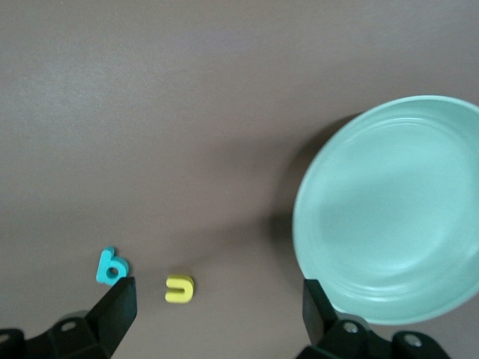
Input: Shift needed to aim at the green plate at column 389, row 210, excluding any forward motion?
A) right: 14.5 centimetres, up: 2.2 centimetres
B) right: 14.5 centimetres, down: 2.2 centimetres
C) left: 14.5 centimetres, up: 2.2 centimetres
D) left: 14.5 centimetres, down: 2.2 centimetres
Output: A) right: 14.5 centimetres, up: 2.2 centimetres
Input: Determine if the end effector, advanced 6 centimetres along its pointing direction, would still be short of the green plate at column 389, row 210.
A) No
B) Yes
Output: B) Yes
